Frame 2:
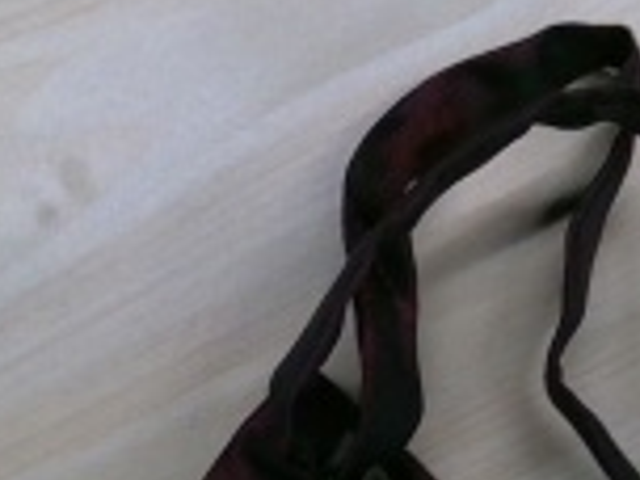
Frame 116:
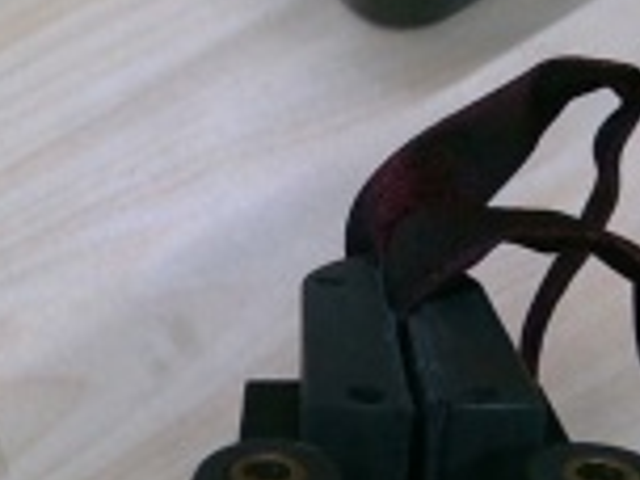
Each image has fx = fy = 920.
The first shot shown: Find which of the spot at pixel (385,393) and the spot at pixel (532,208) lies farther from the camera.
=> the spot at pixel (532,208)
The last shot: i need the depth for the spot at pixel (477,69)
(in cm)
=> 20.2cm
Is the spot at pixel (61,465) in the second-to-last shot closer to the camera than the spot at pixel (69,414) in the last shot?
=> yes
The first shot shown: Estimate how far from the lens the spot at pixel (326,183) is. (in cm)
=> 17.7cm
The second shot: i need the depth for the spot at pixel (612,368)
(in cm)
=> 18.3cm
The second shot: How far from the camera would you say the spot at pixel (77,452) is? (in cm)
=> 19.2cm
